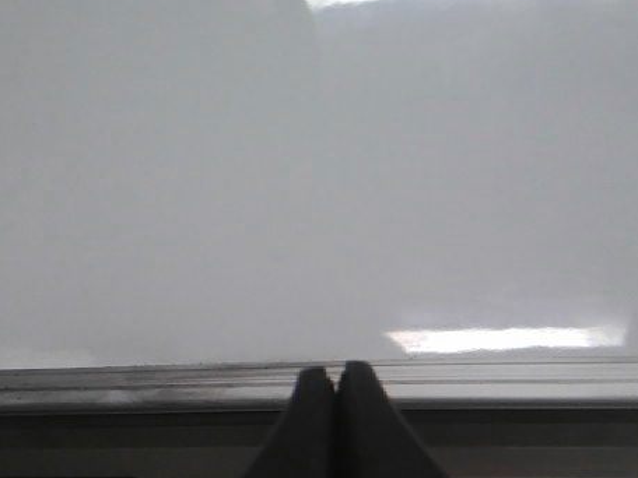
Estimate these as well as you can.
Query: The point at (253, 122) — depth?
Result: approximately 32.4 centimeters
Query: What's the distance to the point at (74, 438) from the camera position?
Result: approximately 36.8 centimeters
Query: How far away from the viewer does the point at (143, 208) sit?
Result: approximately 33.7 centimeters
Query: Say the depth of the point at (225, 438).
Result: approximately 34.3 centimeters
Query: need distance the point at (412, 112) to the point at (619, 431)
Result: approximately 18.0 centimeters
